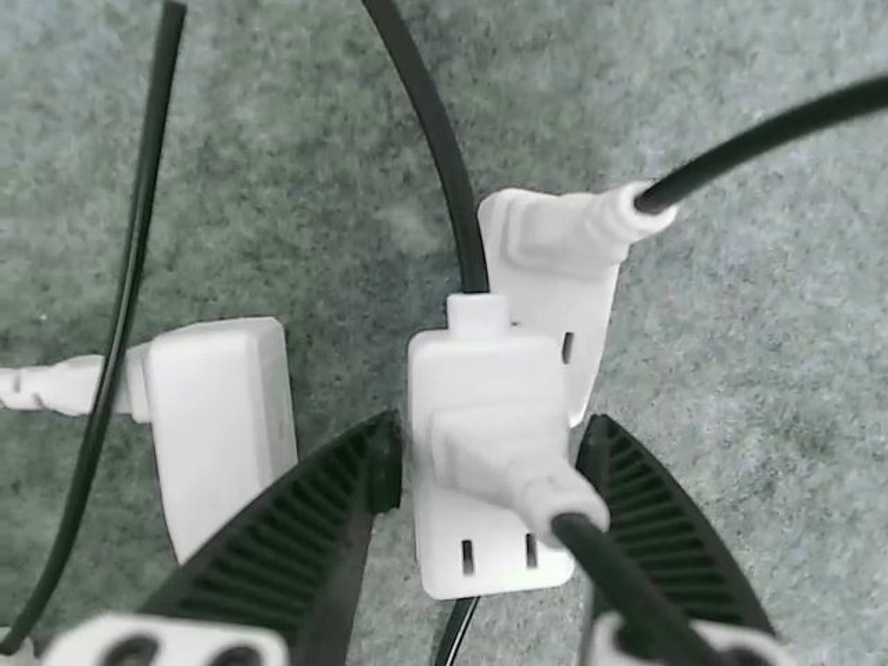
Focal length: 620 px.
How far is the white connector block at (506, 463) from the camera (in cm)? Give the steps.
Real size ≈ 5.3 cm
Edge pixels: (496, 296), (515, 590)
Size in pixels = √((515 - 496)² + (590 - 296)²) = 295 px
Distance = focal length × real size / size in pixels = 620 × 5.3 / 295 = 11.1 cm
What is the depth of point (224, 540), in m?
0.089
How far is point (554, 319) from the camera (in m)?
0.129
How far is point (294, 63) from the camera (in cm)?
14.0
